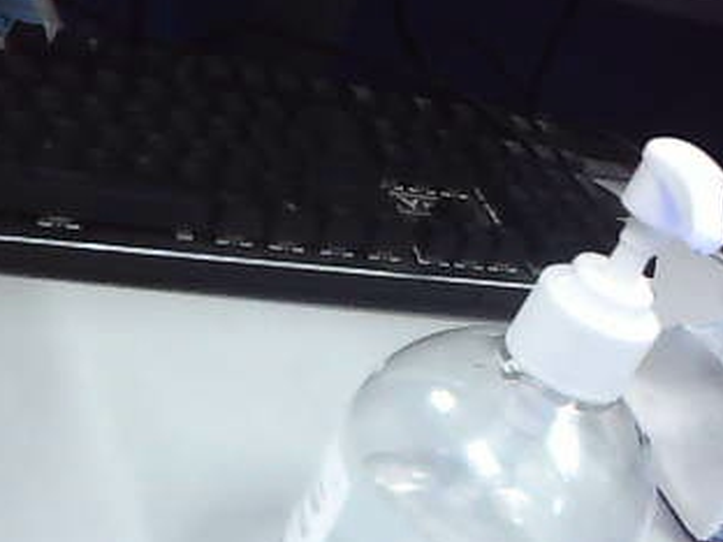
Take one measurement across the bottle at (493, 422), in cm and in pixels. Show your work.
Actual size ≈ 7.5 cm
Opposite edges: (383, 364), (651, 506)
Size in pixels = √((651 - 383)² + (506 - 364)²) = 303 px
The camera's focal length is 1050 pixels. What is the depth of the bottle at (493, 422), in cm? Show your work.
Depth = focal length × actual size / size in pixels = 1050 × 7.5 / 303 = 26.0 cm
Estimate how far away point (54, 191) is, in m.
0.39
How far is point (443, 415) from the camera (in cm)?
24.6
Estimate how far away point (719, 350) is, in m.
0.41
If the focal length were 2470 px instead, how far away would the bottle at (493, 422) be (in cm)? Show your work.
Depth = focal length × actual size / size in pixels = 2470 × 7.5 / 303 = 61.1 cm
